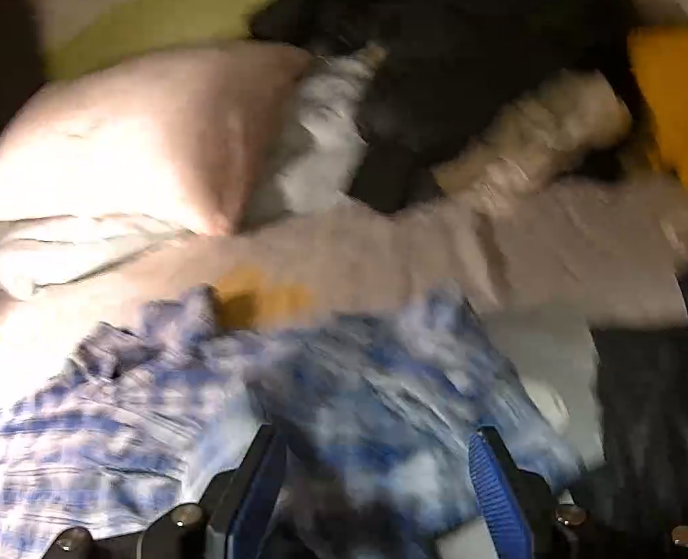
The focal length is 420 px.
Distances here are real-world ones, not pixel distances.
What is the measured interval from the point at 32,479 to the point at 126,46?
1.006 m

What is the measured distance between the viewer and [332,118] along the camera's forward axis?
2.104ft

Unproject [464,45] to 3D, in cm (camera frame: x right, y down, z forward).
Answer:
(15.0, -31.4, 46.7)

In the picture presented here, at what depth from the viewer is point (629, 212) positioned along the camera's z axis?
39.1 centimetres

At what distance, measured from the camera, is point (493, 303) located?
30.6 centimetres

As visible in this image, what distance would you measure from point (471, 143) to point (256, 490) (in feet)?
1.637

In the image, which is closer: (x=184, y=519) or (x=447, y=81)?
(x=184, y=519)

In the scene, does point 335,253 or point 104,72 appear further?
point 104,72

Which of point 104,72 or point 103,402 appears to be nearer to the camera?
point 103,402

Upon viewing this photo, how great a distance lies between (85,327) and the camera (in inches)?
19.46

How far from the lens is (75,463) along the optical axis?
260 mm

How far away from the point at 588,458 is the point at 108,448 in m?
0.328

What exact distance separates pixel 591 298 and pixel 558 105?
0.359 meters

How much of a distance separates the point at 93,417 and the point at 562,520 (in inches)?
14.62

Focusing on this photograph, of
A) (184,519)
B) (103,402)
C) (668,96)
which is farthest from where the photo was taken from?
(668,96)

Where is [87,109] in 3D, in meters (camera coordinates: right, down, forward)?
(-0.453, -0.312, 0.582)

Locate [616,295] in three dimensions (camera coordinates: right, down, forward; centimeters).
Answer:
(21.3, 0.7, 27.5)

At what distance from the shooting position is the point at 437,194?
0.518m

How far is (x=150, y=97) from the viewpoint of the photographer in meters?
0.570

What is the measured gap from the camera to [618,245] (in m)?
0.338

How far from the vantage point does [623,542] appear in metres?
0.055

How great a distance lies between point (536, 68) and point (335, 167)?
0.328 m

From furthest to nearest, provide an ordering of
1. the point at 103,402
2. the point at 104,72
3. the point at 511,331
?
the point at 104,72 → the point at 103,402 → the point at 511,331
